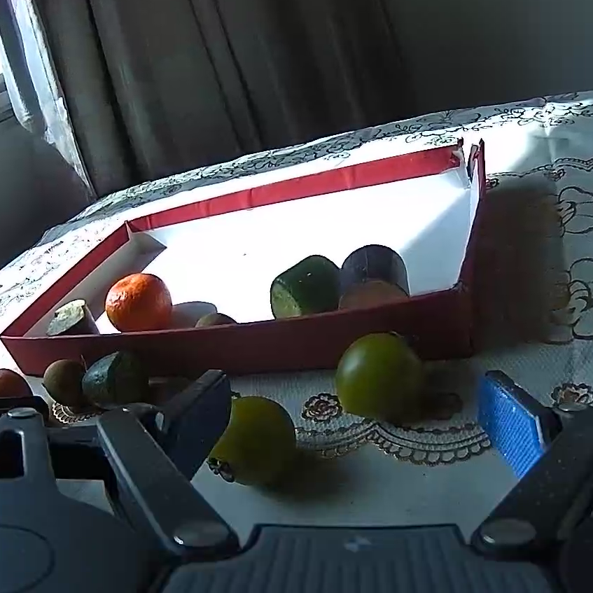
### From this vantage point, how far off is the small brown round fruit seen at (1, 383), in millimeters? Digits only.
251

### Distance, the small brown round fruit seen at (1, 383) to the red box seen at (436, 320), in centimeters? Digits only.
25.0

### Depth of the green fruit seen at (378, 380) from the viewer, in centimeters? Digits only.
19.4

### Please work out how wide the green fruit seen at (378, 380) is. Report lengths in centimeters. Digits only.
3.4

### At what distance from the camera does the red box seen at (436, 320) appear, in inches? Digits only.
8.6

